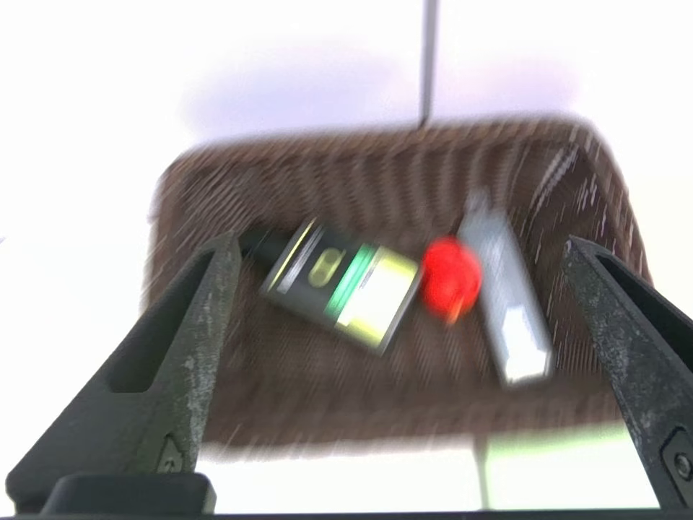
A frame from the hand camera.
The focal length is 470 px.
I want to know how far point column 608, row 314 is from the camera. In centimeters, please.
9.9
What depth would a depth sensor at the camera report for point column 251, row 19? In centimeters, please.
24.6
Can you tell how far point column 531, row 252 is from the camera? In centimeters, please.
36.5
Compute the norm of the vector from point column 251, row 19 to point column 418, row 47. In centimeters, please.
9.3
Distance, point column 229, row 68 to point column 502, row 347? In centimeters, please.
25.5
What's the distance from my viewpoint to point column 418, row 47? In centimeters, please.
26.4
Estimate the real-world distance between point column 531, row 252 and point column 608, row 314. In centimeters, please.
28.2
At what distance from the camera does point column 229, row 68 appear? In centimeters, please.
27.7
